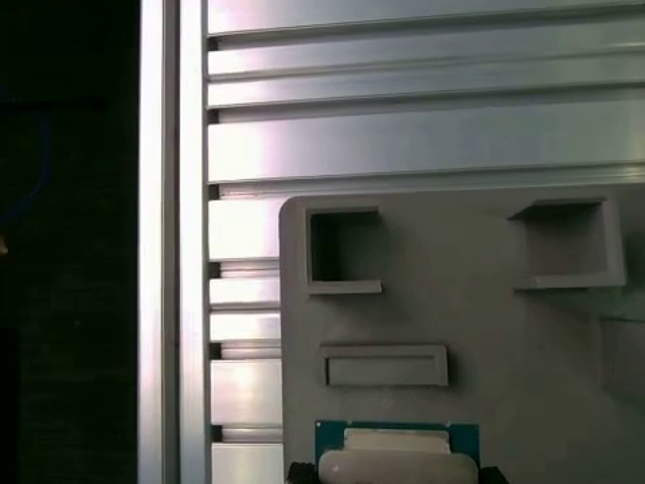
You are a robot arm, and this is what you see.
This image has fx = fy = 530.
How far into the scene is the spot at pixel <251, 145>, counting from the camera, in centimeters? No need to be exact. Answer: 27 centimeters
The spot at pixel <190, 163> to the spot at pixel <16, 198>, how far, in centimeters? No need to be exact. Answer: 120 centimeters
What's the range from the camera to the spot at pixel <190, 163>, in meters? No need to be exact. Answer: 0.27 meters
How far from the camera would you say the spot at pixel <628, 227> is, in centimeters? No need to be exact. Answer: 25 centimeters
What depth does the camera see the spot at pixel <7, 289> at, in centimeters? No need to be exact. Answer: 125 centimeters
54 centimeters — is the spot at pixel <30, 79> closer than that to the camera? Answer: No
